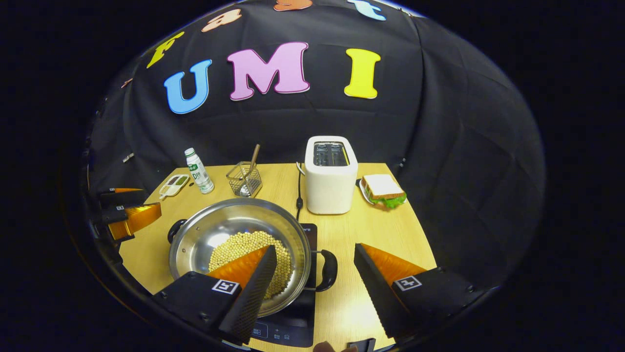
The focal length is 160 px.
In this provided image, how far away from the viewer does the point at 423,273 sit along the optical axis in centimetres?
6.3

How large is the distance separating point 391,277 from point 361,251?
49 millimetres

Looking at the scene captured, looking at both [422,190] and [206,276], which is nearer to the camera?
[206,276]

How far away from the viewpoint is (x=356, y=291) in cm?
23.2

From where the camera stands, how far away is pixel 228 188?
55.2 centimetres

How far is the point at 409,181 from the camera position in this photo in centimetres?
84.0

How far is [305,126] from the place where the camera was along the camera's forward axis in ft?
2.307

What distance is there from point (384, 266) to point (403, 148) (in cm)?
90.8

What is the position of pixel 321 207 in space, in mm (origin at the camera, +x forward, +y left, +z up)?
(399, -22, -81)

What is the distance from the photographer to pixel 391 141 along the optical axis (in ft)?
2.535

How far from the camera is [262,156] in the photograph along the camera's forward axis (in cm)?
79.7

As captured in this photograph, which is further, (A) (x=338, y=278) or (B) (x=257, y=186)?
(B) (x=257, y=186)

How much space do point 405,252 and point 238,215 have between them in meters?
0.389

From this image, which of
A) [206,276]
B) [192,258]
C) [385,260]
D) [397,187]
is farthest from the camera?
[397,187]

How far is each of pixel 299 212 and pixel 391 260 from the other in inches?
12.66

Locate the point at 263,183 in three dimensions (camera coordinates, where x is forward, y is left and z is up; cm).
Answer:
(57.0, 18.7, -1.5)

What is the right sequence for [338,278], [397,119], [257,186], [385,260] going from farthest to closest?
1. [397,119]
2. [257,186]
3. [338,278]
4. [385,260]

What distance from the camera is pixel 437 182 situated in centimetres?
65.1

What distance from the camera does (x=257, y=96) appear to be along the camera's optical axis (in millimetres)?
589

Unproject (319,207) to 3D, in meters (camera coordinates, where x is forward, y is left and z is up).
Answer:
(0.401, -0.017, -0.081)

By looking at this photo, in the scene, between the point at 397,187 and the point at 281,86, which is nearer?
the point at 397,187

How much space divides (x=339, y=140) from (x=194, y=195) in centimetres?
62.4

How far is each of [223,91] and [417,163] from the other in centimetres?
111.8
